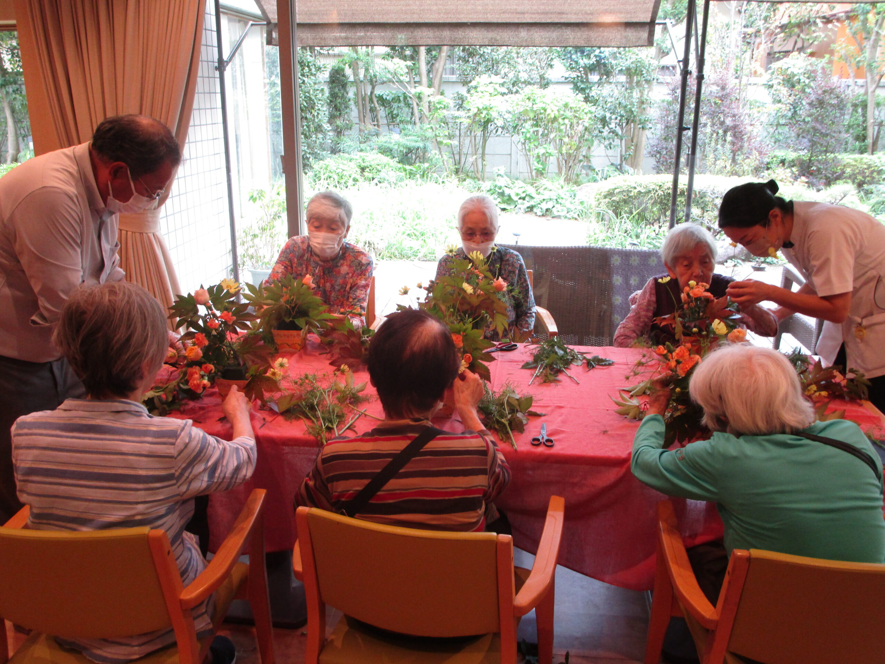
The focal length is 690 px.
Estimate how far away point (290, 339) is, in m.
2.535
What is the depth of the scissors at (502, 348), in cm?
267.2
